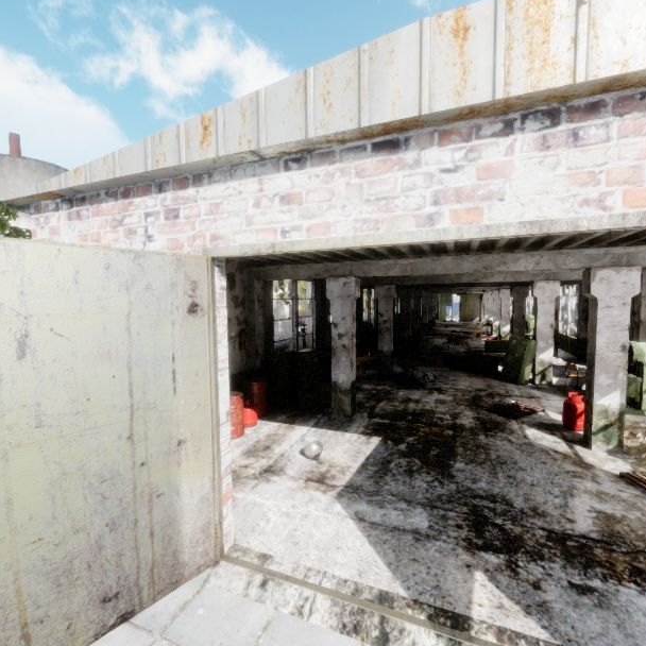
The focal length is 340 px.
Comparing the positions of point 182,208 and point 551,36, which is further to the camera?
point 182,208

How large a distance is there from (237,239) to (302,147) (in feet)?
4.07

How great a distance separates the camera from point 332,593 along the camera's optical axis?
3856 mm

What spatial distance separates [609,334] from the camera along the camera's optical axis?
23.5ft

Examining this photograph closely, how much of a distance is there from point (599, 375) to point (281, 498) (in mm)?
7024

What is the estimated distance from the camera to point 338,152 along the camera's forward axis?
3.45m

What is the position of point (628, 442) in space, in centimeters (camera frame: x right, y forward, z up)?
(691, 772, -270)

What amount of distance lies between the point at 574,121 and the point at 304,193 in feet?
7.85

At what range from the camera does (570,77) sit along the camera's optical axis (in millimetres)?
2510

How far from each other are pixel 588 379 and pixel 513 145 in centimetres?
703

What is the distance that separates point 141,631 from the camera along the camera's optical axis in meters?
3.55

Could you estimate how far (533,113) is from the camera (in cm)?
281

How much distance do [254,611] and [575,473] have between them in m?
6.17

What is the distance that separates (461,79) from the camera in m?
2.77

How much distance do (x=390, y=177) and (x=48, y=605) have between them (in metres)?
5.02

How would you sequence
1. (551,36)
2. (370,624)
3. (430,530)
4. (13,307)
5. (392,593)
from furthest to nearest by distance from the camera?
1. (430,530)
2. (392,593)
3. (370,624)
4. (13,307)
5. (551,36)

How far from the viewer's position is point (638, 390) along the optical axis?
9.62 metres

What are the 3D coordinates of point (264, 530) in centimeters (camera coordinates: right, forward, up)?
(-86, 494, -301)

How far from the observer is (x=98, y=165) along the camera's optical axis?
14.4 ft

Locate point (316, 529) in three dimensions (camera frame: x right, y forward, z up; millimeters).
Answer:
(-101, 4951, -3004)

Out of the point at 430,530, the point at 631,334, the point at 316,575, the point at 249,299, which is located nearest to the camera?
the point at 316,575

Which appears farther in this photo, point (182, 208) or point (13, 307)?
point (182, 208)

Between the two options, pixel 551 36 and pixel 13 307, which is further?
pixel 13 307
